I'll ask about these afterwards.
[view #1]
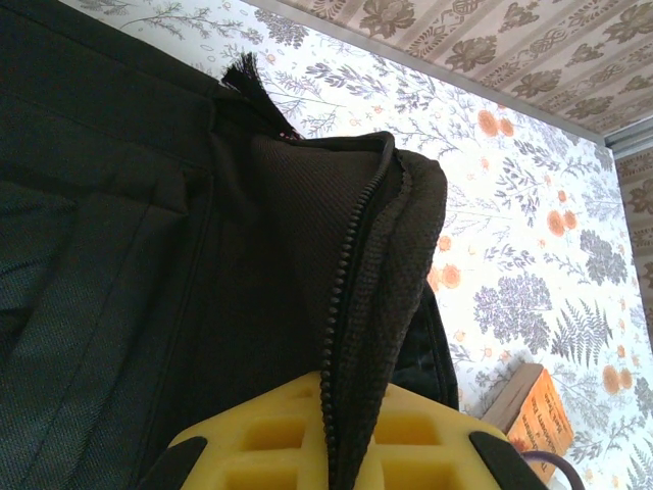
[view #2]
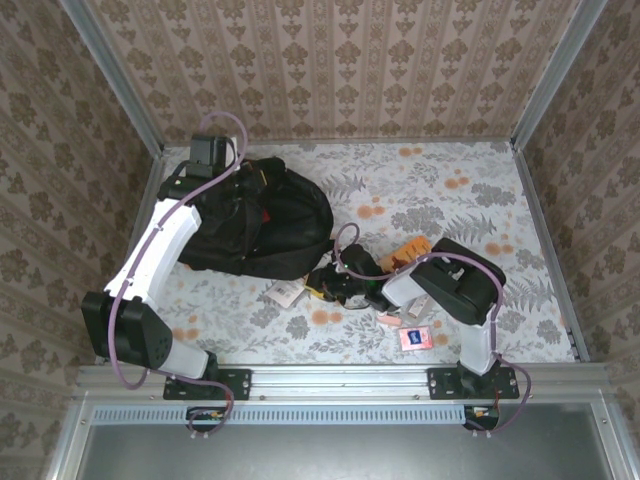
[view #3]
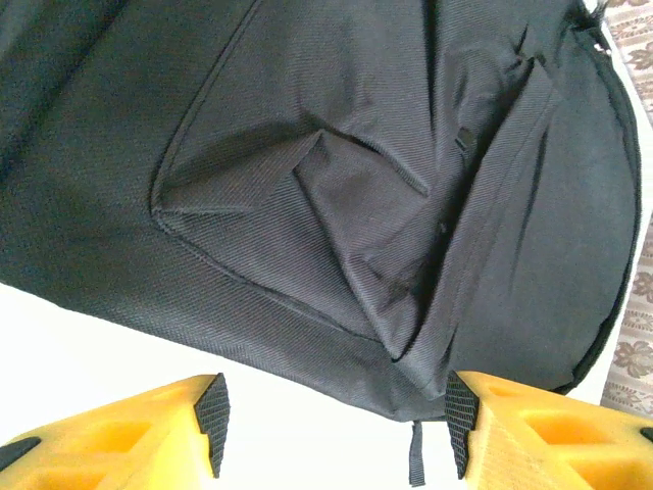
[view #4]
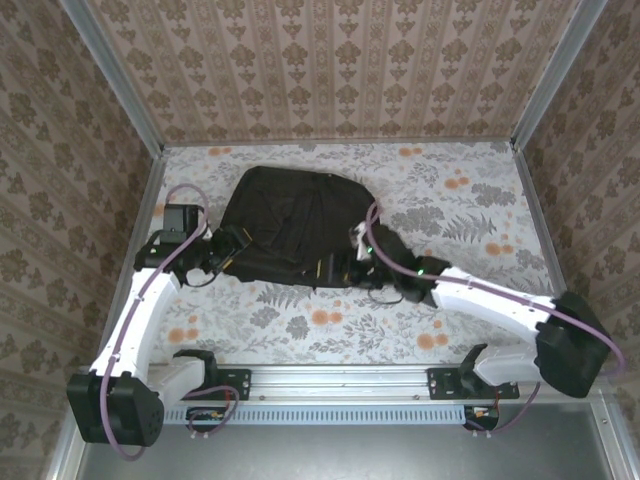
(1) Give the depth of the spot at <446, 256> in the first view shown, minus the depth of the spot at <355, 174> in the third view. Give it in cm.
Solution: 30.2
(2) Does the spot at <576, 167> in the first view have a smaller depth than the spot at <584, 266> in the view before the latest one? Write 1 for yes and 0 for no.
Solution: 0
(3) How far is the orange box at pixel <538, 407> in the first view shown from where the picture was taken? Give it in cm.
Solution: 44.0
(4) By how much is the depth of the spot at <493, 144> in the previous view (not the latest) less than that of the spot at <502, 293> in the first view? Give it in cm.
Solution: 26.8
